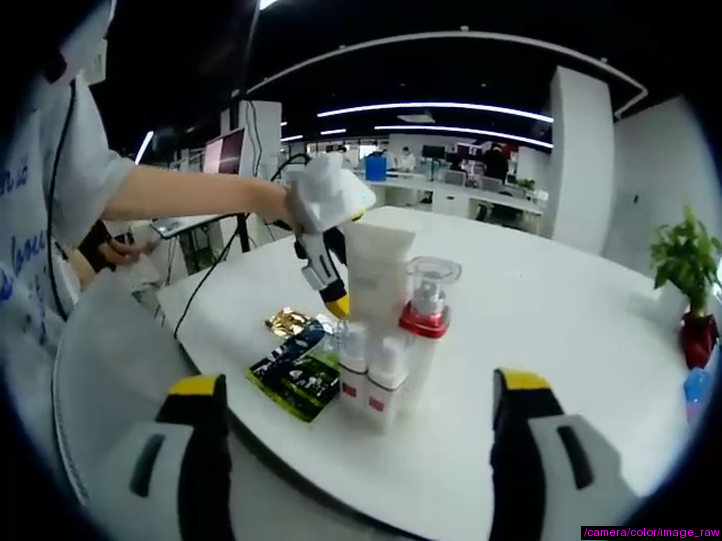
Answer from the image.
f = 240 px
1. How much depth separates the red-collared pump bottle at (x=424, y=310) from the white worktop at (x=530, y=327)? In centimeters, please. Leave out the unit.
16.1
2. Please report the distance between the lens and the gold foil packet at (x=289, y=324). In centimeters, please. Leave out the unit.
35.7
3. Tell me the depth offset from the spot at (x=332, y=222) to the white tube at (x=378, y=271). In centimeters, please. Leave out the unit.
-5.5
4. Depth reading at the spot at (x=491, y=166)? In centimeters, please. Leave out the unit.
320.0
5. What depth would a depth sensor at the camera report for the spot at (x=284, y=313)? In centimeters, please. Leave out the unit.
38.0
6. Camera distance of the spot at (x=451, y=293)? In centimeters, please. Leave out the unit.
44.0
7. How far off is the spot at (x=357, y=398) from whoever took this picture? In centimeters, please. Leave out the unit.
19.1
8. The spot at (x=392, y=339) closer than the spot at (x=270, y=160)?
Yes.
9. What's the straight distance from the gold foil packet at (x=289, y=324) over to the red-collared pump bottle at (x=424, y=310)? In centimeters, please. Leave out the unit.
25.5
